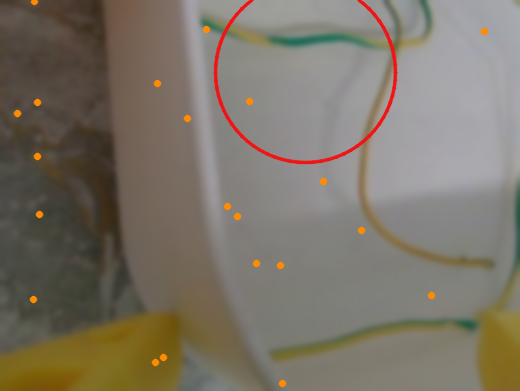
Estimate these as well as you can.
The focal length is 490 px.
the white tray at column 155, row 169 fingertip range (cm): 4.6
